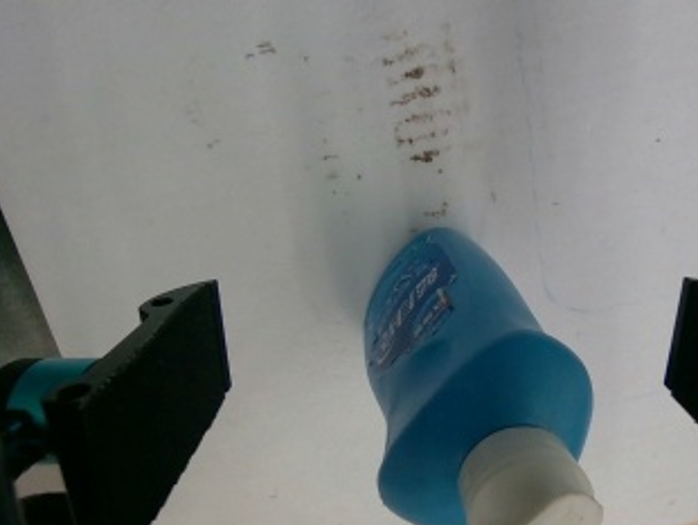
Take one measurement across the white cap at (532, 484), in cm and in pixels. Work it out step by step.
Real size ≈ 3.2 cm
Endpoints: (460, 484), (588, 484)
Apparent size = 588 - 460 = 128 px
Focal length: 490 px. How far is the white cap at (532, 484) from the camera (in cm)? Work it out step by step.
Distance from the camera = focal length * real size / apparent size = 490 * 3.2 / 128 = 12.2 cm
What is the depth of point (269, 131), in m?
0.272
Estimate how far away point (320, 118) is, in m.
0.272
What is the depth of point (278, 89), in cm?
26.6
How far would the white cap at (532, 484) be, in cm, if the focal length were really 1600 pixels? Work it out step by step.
Distance from the camera = focal length * real size / apparent size = 1600 * 3.2 / 128 = 40.0 cm
